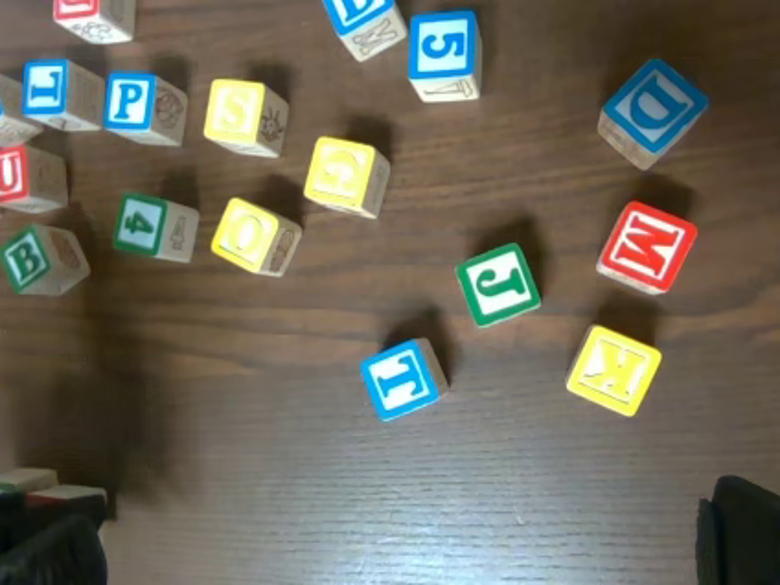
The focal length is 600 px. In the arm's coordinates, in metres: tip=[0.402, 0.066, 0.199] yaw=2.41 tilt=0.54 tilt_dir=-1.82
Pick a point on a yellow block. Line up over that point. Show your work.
Yellow block: at (343, 159)
Where the gripper would land: (497, 417)
Gap right in the image ≈ -0.068 m
Gap up in the image ≈ 0.123 m
Image right, in the arm's axes = (cos(yaw), sin(yaw)) = (cos(2.41), sin(2.41)) = (-0.744, 0.668)
Image up, in the arm's axes = (-sin(yaw), cos(yaw)) = (-0.668, -0.744)
Move = gap right × image right + gap up × image up = -0.068 × (-0.744, 0.668) + 0.123 × (-0.668, -0.744) = (-0.032, -0.137) m
New position = tip + move = (0.402, 0.066) + (-0.032, -0.137) = (0.370, -0.071) m
Distance to move = √((-0.032)² + (-0.137)²) = 0.141 m
Already lined up (within 0.02 m)? 0.141 ≥ 0.02, so no
